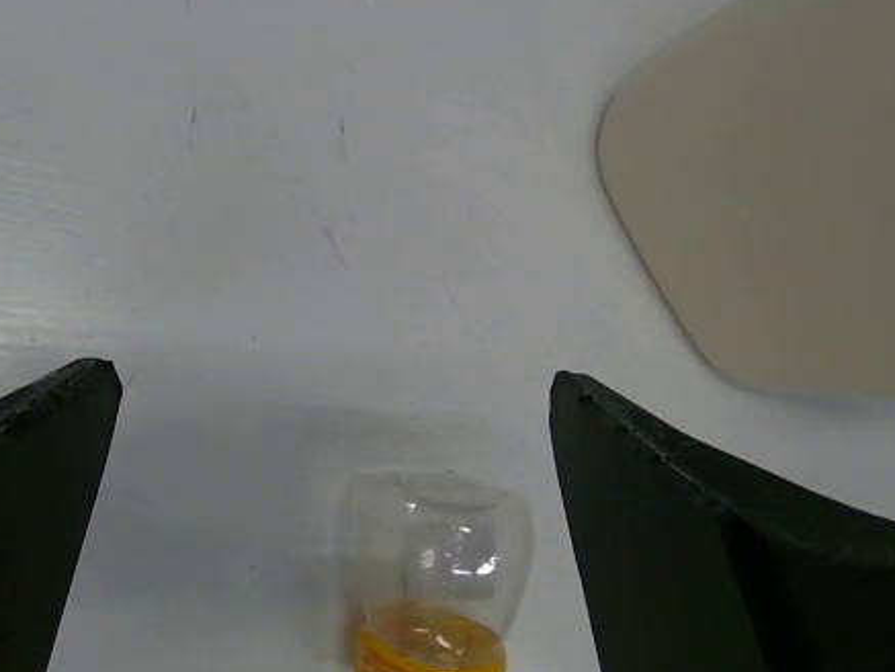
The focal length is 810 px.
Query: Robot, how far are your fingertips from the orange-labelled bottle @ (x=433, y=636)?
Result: Around 197mm to the orange-labelled bottle @ (x=433, y=636).
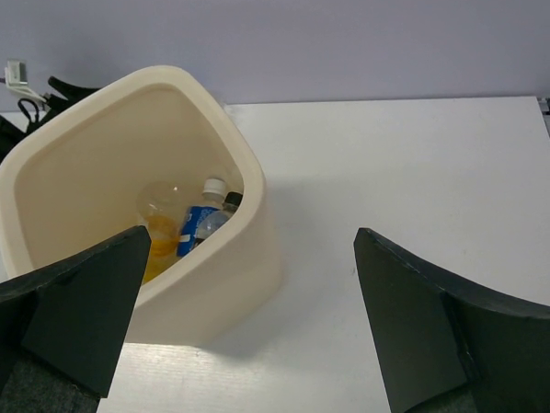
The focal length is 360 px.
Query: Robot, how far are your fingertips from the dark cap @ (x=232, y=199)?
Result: Around 297mm to the dark cap @ (x=232, y=199).
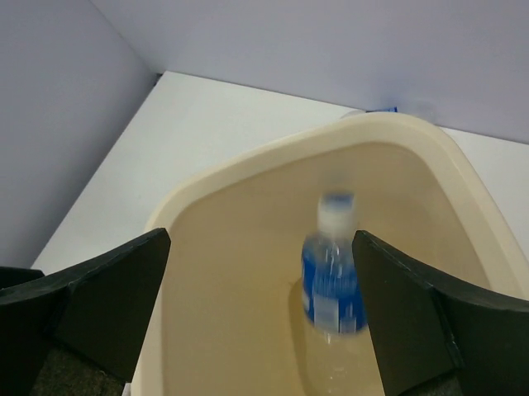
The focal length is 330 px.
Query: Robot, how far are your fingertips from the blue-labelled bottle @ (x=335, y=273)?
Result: Around 133mm to the blue-labelled bottle @ (x=335, y=273).
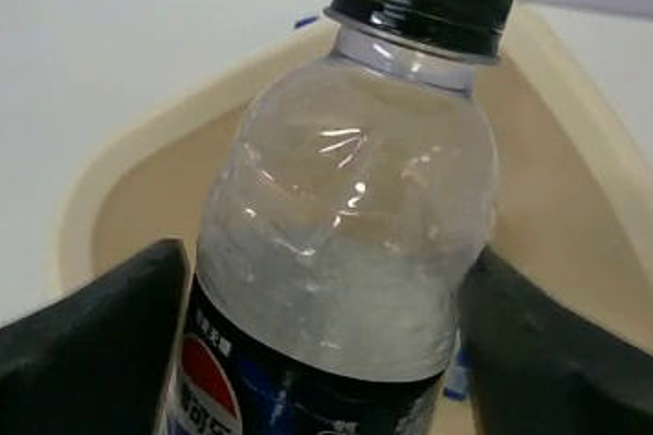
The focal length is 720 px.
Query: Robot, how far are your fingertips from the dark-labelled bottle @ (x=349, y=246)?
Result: Around 29mm to the dark-labelled bottle @ (x=349, y=246).
